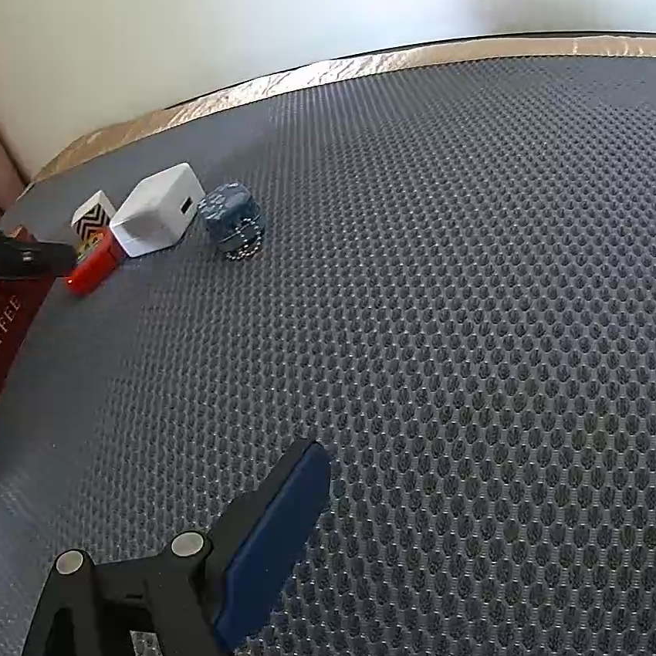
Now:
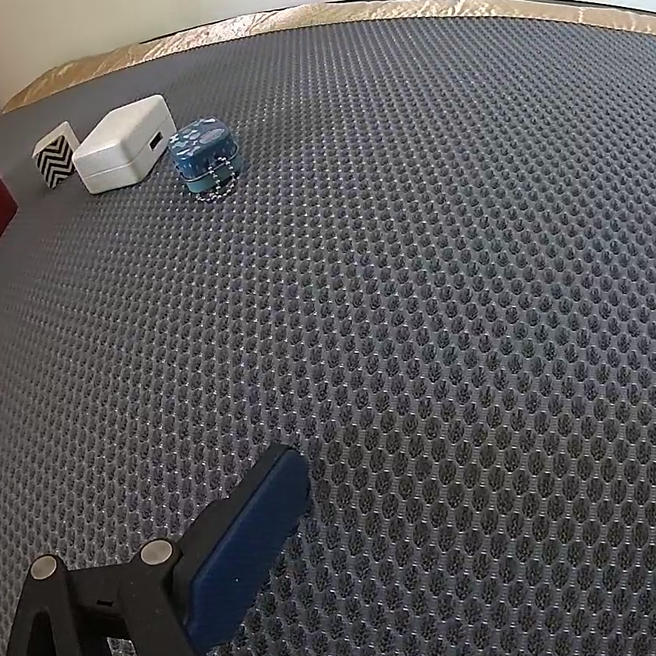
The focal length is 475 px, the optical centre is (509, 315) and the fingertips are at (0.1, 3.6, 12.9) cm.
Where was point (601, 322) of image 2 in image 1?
[592, 342]
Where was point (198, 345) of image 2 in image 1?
[235, 387]
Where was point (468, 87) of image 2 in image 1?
[469, 131]
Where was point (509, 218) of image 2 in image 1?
[507, 254]
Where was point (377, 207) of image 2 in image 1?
[388, 254]
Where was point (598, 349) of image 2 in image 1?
[589, 367]
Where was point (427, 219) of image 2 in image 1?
[433, 261]
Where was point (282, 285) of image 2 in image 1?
[306, 330]
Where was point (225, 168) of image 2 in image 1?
[251, 228]
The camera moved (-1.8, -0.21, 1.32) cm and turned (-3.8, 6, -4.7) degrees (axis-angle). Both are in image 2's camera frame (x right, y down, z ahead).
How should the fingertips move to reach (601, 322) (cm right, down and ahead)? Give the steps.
In image 1: (592, 342)
Lens distortion: small
With the camera's turn undone = (592, 342) rotated by (3.8, -6, 4.7) degrees = (540, 315)
Shift in x = 540 − 601 = -61 px
Pixels from centre = 540 − 509 = 31 px
Depth = (focal length × move right − pixels from centre × move ahead) / shift = (475 × (-1.8) − 31 × 1.32) / (-61) = (-855 − 40.92) / (-61) = -895.92 / (-61) = 14.7 cm
Right of the camera = (x − centre x) × depth / focal length = (601 − 509) × 14.7 / 475 = 2.8 cm
Down from the camera = (y − centre y) × depth / focal length = (322 − 315) × 14.7 / 475 = 0.2 cm
From the fingertips = (right, down, depth) − fingertips = (2.8, 0.2, 14.7) − (0.1, 3.6, 12.9) = (2.7, -3.4, 1.8) cm
Would the fingertips close on that exact spot? no
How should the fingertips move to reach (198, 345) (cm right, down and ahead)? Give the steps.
In image 1: (235, 387)
Lens distortion: too large to triangulate
Depth ≈ 13.7 cm
Right of the camera ≈ -10.6 cm
Down from the camera ≈ 1.0 cm
From the fingertips = (right, down, depth) − fingertips = (-10.6, 1.0, 13.7) − (0.1, 3.6, 12.9) = (-10.7, -2.6, 0.8) cm
Would the fingertips close on that exact spot? no
